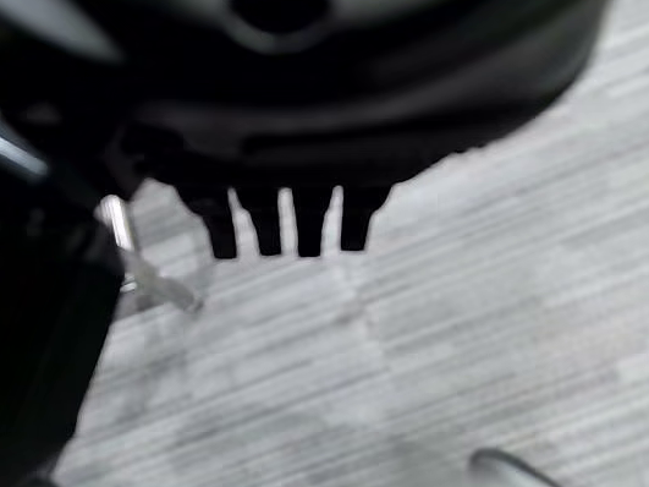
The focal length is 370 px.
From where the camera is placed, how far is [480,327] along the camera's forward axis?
57.0cm

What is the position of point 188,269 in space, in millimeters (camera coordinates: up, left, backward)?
(-53, 272, -717)

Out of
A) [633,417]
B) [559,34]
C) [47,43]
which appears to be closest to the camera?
[47,43]

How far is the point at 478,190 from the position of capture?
25.14 inches

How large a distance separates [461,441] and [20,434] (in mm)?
583

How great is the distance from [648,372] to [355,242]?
1.942 ft

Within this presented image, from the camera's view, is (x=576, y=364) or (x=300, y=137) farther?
(x=576, y=364)

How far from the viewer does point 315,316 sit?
629 mm

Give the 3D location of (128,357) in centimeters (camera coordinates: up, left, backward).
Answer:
(-22.5, 38.5, -68.8)

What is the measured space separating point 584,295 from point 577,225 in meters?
0.107

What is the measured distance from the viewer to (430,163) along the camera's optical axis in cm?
8.3

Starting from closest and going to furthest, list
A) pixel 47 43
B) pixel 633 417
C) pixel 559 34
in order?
pixel 47 43 → pixel 559 34 → pixel 633 417

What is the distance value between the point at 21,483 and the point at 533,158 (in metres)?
0.720

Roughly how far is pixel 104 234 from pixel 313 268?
1.937ft

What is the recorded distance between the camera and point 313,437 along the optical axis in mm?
568

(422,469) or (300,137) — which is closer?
(300,137)

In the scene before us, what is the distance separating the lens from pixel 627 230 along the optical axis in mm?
573

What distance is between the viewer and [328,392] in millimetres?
585

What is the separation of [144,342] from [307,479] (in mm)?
396

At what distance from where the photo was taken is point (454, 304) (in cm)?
58.8

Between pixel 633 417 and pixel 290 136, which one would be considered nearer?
pixel 290 136

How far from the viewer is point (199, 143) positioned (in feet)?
0.219

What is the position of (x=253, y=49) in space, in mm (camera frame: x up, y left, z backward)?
(26, 10, -52)
